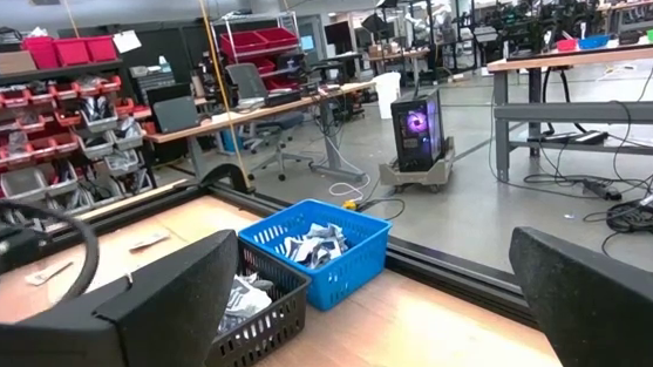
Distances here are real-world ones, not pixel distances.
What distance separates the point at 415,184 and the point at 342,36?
85.95 inches

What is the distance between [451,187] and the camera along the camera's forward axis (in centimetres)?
238.6

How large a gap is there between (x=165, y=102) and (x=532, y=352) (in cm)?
215.5

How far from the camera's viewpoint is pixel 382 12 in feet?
12.794

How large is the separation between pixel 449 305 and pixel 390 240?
0.398 ft

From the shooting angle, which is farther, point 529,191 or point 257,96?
point 257,96

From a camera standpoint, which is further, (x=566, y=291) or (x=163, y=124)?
(x=163, y=124)

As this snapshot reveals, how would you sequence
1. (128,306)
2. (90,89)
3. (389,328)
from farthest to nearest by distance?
(90,89) > (389,328) > (128,306)

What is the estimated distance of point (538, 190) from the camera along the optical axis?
7.107 feet

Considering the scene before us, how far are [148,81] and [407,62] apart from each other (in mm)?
2656

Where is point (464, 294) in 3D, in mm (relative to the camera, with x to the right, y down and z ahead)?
(135, 109, 368)

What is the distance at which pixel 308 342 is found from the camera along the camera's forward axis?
0.348 meters

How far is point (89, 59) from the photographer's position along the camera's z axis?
1.947 m

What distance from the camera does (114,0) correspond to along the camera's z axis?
3.802m

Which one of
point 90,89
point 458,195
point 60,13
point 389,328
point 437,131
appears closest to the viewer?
point 389,328

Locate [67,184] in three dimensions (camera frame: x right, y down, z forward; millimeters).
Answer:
(-1485, 6, 2196)

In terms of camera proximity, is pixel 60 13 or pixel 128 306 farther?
pixel 60 13

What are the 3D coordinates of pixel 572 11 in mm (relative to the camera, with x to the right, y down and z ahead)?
(1577, -1104, 2352)

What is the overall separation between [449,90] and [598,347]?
4.670 meters

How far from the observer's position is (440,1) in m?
3.957

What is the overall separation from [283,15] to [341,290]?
13.570ft

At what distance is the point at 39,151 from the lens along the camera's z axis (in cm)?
203.6

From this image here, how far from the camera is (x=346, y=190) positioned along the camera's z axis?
8.674 ft
